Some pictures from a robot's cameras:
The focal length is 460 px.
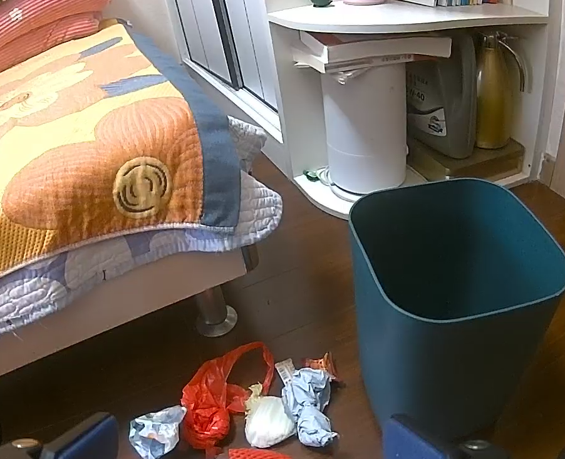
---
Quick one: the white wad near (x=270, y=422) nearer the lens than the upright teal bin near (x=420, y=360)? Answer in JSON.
{"answer": false}
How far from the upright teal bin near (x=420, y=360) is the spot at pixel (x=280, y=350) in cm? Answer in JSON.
{"answer_cm": 29.1}
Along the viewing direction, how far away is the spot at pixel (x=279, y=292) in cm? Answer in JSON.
{"answer_cm": 73.2}
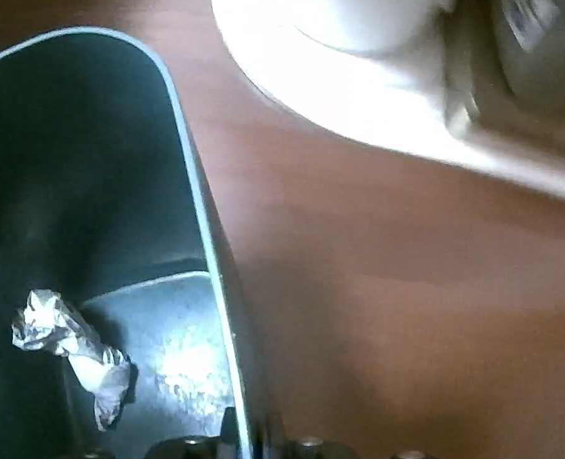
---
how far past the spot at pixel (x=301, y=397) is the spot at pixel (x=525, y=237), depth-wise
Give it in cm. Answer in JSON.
{"answer_cm": 5.7}
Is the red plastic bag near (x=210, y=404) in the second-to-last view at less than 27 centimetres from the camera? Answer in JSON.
{"answer": false}
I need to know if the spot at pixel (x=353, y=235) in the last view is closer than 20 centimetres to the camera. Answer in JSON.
{"answer": false}
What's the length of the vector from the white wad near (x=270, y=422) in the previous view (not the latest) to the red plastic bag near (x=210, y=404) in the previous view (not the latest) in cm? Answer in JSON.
{"answer_cm": 7.7}
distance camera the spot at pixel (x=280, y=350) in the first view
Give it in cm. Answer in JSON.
{"answer_cm": 64.0}
